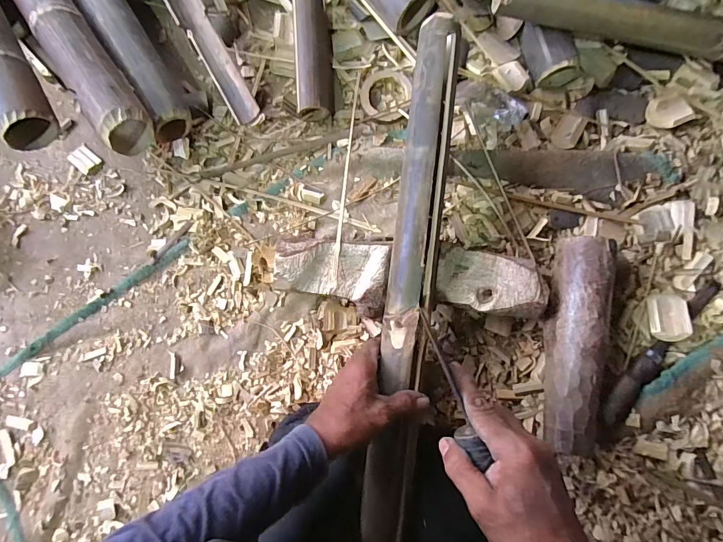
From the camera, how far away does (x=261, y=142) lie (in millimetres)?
559

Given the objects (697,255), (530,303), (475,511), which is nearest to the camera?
(475,511)

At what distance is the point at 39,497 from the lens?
0.488 metres

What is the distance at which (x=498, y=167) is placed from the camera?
21.14 inches

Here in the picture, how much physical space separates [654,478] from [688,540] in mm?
74

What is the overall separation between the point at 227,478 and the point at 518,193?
1.552 feet

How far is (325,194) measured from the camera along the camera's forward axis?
1.797 ft

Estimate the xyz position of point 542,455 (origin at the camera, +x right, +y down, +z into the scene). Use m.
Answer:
(0.144, 0.147, 0.332)

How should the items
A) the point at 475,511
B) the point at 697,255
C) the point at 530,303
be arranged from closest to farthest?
the point at 475,511
the point at 530,303
the point at 697,255

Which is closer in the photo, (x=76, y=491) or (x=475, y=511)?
(x=475, y=511)

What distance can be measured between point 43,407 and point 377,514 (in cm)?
44.9

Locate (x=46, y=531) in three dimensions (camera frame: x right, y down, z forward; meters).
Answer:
(-0.394, 0.325, 0.483)

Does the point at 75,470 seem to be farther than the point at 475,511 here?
Yes

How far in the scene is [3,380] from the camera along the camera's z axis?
0.507 meters

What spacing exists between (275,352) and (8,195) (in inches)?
17.56

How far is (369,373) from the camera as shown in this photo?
42.6 centimetres

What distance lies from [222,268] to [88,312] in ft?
0.628

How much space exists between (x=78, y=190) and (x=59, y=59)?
0.170 m

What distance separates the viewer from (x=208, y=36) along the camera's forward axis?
1.673 ft

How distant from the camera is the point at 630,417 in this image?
50.5 centimetres

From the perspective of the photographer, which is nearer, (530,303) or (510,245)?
(530,303)

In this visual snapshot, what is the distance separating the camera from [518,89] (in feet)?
1.789

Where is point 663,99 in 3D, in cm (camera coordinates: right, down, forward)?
(40.3, -23.1, 55.8)
